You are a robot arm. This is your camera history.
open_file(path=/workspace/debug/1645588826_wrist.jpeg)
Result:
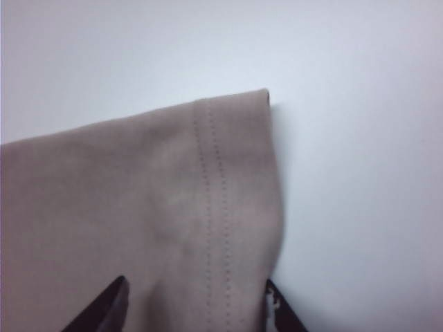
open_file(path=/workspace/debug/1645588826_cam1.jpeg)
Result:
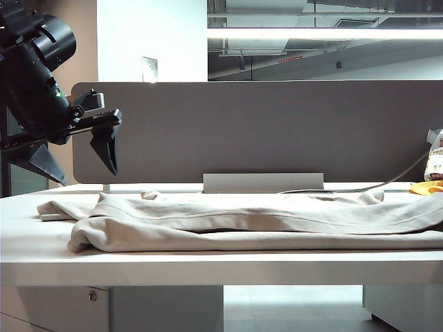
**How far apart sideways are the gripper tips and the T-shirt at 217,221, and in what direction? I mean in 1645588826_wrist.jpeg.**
Right: 6 millimeters

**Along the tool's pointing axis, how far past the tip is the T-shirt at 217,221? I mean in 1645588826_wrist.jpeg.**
16 millimeters

